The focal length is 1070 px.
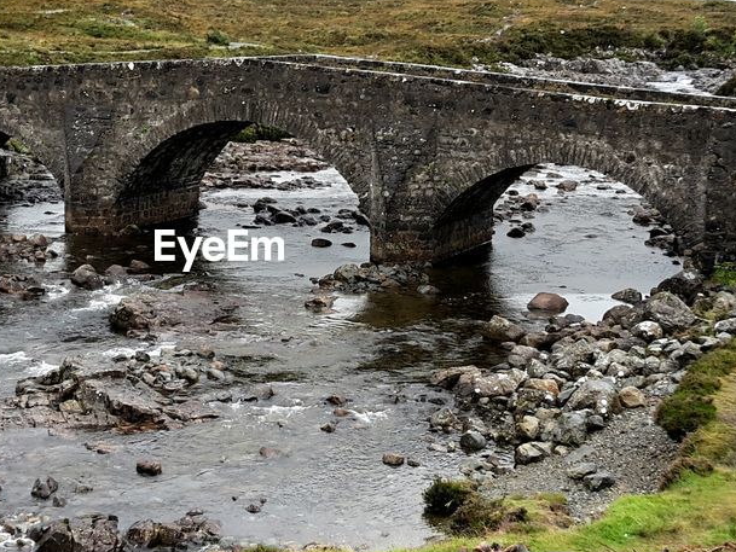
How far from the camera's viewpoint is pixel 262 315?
27229 millimetres

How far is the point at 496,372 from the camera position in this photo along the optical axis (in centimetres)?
2163

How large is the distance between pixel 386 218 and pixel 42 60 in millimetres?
19725

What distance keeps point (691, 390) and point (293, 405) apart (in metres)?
7.50

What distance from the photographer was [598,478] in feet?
51.8

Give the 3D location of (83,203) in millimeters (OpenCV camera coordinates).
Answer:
(-9696, -2479, 36486)

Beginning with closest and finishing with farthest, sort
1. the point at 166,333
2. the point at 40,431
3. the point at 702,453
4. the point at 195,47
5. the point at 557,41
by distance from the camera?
the point at 702,453 < the point at 40,431 < the point at 166,333 < the point at 195,47 < the point at 557,41

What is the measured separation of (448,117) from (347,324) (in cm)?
708

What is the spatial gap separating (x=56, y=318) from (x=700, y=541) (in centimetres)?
1853

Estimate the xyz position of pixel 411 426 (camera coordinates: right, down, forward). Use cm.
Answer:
(79, 274, 1963)

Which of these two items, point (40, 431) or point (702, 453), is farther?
point (40, 431)

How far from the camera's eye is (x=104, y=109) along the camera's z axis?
116ft

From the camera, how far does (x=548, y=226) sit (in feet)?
122

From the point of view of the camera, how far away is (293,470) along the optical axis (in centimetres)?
1793

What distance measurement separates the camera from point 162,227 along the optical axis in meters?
38.1

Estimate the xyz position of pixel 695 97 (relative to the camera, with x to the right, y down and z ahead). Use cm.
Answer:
(841, -460, 2759)

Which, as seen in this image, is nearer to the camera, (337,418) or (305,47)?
(337,418)

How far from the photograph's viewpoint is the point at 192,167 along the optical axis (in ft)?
128

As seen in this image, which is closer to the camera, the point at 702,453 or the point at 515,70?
the point at 702,453

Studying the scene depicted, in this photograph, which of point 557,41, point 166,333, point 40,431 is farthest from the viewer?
point 557,41

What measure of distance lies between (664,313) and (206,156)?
20565 mm

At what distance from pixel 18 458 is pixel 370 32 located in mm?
56944

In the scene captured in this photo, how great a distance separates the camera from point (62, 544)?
14.9 meters
